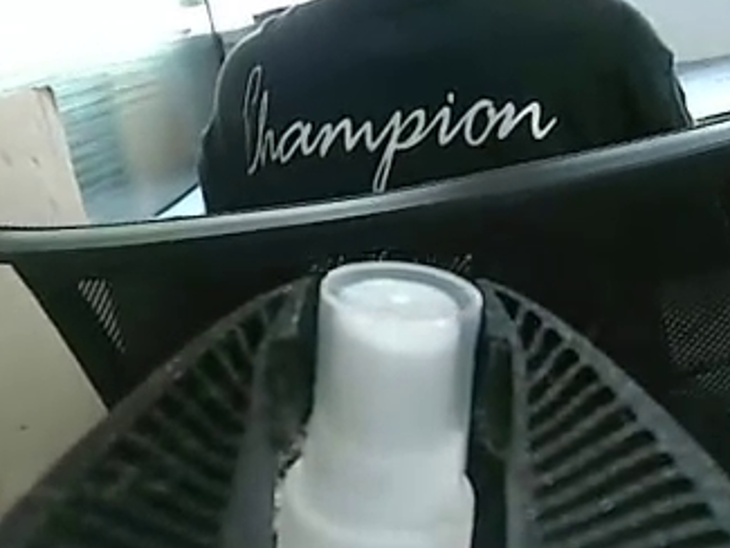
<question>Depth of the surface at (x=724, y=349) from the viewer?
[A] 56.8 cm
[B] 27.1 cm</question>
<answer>A</answer>
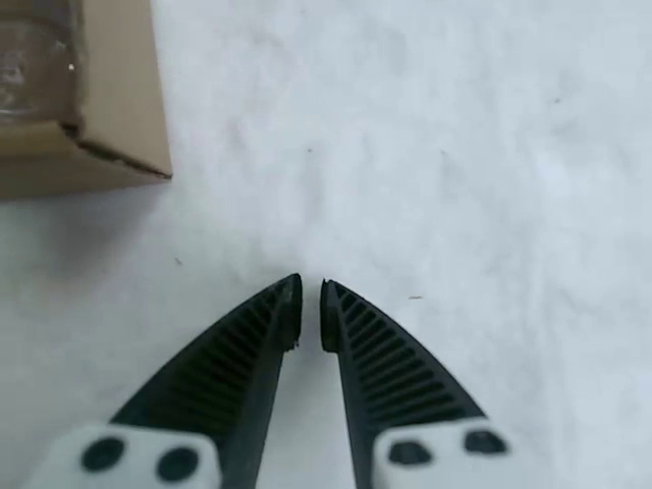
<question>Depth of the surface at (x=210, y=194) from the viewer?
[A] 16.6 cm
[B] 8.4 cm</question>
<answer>A</answer>
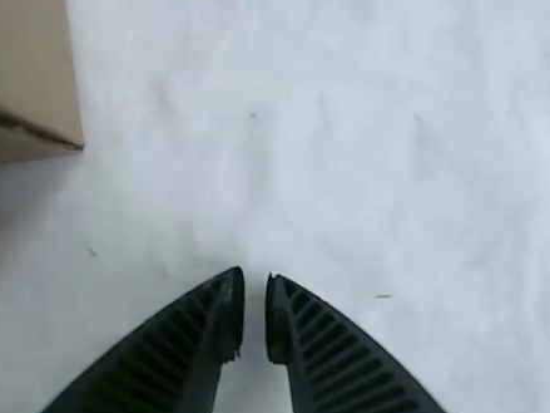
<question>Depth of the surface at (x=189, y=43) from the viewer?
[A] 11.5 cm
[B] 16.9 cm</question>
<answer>B</answer>
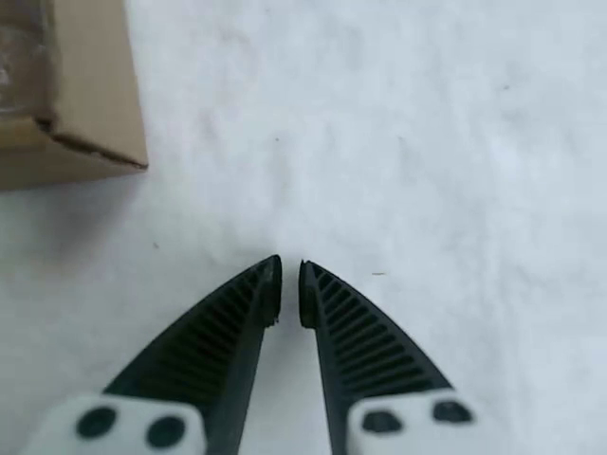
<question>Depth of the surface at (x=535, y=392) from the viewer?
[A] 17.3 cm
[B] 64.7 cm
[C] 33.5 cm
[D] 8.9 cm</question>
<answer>A</answer>
